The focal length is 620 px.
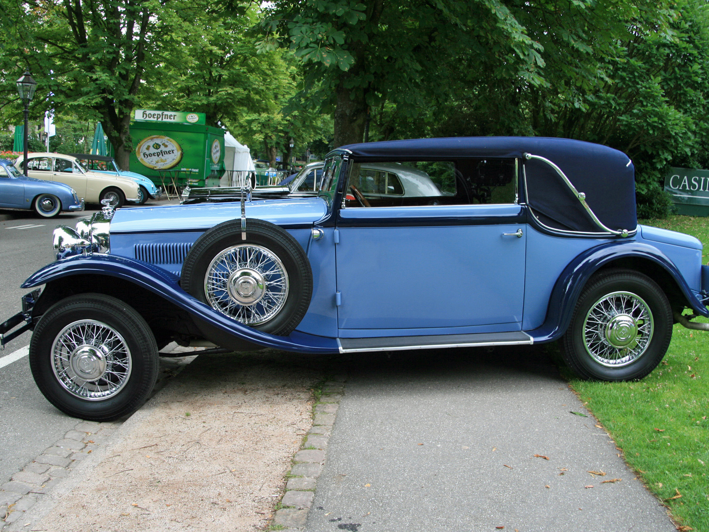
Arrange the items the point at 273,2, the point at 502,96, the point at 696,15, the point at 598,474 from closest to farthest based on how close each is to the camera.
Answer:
the point at 598,474
the point at 273,2
the point at 502,96
the point at 696,15

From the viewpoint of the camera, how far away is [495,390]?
4.71 m

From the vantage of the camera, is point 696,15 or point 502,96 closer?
point 502,96

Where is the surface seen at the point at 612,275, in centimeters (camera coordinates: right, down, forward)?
(195, 7, 465)

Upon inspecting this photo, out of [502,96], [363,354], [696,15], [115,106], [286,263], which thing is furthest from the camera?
[115,106]

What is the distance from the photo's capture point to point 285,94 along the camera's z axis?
3677 centimetres

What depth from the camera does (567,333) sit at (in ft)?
15.3

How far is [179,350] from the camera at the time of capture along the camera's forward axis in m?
6.07

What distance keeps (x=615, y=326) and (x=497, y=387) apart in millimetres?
1010

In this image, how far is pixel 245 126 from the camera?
4002 centimetres

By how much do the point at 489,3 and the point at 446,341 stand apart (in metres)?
5.68

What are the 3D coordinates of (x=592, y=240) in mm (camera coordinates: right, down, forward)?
(1852, -196, 4792)

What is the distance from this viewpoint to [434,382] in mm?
4876

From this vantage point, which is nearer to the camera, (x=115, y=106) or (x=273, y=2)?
(x=273, y=2)

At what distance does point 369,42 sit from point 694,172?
47.8 feet

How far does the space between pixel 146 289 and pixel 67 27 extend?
23568 mm

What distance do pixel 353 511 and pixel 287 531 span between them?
13.9 inches

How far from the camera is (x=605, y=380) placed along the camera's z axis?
4763 mm

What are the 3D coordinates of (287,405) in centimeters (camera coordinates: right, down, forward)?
(-48, 98, 437)

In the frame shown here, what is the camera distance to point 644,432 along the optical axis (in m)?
3.82

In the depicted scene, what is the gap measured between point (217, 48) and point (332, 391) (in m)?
27.8

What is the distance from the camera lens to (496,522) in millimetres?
2881

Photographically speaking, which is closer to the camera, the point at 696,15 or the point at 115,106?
the point at 696,15
